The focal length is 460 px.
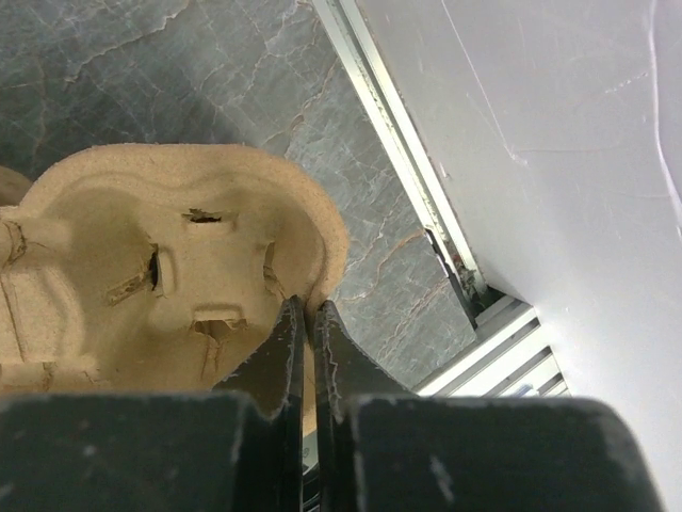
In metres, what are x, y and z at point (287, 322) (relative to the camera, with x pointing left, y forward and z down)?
(0.014, 0.119, 0.017)

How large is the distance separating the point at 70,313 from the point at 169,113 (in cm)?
13.4

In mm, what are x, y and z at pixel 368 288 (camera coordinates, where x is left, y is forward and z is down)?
(-17, 301, 21)

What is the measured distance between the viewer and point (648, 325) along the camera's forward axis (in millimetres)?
252

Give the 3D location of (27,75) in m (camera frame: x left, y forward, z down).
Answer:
(0.150, 0.210, -0.086)

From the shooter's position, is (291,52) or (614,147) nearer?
(614,147)

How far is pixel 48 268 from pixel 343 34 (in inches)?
8.02

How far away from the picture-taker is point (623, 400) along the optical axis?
320 mm

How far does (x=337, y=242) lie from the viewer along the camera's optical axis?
0.441ft

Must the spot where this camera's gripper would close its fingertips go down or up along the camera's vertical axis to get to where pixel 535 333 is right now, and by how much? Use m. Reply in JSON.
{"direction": "down", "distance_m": 0.042}

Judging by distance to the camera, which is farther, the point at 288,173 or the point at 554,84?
the point at 554,84

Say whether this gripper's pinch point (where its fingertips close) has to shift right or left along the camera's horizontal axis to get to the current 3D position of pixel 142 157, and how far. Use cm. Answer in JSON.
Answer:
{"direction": "left", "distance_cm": 4.7}

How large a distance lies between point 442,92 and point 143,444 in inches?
11.38

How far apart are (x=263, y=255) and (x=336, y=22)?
163 mm

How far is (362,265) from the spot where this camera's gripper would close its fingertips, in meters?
0.149

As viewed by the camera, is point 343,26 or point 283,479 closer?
point 283,479

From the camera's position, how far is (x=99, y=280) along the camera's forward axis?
150 mm

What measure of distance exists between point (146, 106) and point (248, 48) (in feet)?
0.203

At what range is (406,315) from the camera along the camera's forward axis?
0.316 metres

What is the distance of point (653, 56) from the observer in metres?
0.164

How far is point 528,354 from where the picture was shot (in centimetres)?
36.3

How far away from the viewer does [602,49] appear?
0.583 ft

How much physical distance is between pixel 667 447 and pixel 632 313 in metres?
0.119

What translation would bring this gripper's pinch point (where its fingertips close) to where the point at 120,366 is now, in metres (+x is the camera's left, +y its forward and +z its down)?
(0.069, 0.011, 0.022)

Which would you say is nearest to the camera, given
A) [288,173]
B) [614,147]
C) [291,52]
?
[288,173]

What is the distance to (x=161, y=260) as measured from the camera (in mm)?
167

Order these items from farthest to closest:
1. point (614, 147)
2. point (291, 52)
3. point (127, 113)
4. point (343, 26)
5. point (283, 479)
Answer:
point (343, 26)
point (291, 52)
point (127, 113)
point (614, 147)
point (283, 479)
